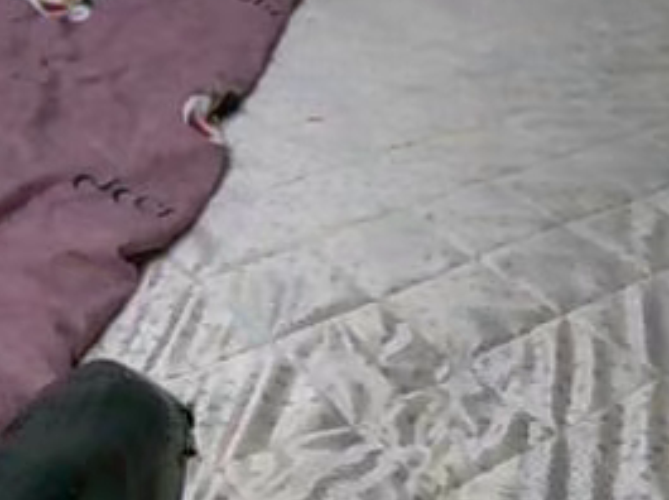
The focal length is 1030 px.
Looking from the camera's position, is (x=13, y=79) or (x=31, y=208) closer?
(x=31, y=208)

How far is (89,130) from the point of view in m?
0.972

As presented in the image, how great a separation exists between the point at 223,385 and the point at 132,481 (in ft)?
2.047

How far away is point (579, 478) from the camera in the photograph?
61.4 cm

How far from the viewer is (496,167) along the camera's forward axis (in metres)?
0.954

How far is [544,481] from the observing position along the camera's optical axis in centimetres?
61.5

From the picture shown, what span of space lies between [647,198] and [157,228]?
0.424m

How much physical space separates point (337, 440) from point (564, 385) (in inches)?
6.42

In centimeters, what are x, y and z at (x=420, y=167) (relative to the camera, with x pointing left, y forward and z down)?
(-8.0, 95.5, -7.3)

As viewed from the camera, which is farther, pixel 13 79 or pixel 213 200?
pixel 13 79

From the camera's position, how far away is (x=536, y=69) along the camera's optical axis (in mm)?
1146

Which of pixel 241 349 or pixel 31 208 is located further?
pixel 31 208

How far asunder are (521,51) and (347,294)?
1.686 ft

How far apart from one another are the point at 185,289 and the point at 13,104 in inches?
12.50

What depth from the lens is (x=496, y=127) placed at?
1.025 m

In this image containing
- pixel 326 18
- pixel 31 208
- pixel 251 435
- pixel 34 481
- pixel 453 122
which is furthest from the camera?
pixel 326 18

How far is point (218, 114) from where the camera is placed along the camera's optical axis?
103.6 centimetres

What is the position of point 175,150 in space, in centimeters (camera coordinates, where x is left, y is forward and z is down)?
(13.7, 94.0, -8.4)

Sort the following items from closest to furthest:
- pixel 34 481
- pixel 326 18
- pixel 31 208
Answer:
1. pixel 34 481
2. pixel 31 208
3. pixel 326 18

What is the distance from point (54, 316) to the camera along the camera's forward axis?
2.401ft

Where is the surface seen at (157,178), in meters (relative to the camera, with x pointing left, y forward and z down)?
(0.147, 0.908, -0.058)

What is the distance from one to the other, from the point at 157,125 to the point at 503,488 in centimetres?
51.4

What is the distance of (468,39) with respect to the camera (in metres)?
1.213
